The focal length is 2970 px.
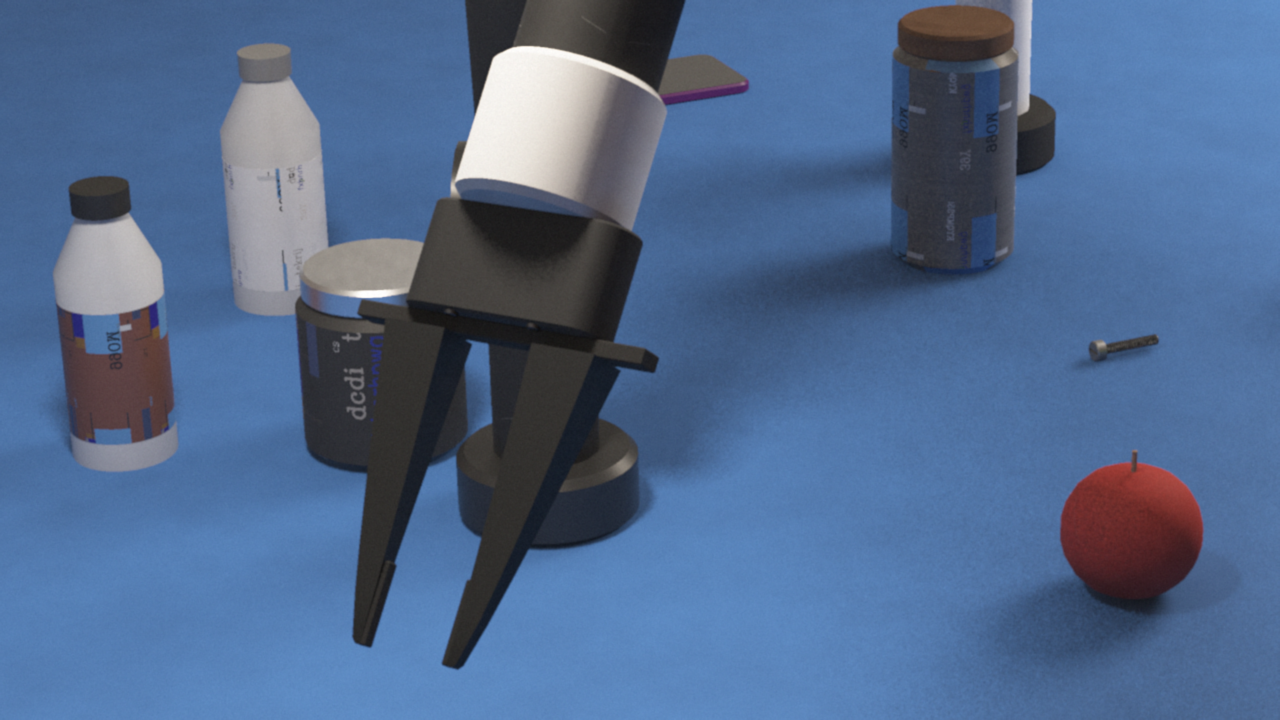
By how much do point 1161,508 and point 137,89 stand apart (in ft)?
3.304

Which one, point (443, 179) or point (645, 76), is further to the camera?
point (443, 179)

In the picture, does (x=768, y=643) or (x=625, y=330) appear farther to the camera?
(x=625, y=330)

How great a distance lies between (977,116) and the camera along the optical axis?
169.4 cm

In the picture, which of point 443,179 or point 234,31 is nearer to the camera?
point 443,179

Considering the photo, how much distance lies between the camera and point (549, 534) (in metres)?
1.416

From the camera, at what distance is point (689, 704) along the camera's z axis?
1.282m

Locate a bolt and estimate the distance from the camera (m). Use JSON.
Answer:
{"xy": [1104, 349], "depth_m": 1.608}

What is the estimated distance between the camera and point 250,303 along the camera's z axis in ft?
5.600

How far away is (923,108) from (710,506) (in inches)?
13.58

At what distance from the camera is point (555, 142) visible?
3.228 feet

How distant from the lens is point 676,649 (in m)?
1.327

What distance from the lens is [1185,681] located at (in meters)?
1.289

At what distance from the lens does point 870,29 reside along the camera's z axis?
2.194 meters

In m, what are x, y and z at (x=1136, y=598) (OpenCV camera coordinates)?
(0.225, 0.108, 1.348)

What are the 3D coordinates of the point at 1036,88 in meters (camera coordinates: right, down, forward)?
(0.274, -0.188, 2.055)

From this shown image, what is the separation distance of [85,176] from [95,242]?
18.56 inches

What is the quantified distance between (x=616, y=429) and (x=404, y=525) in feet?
1.529
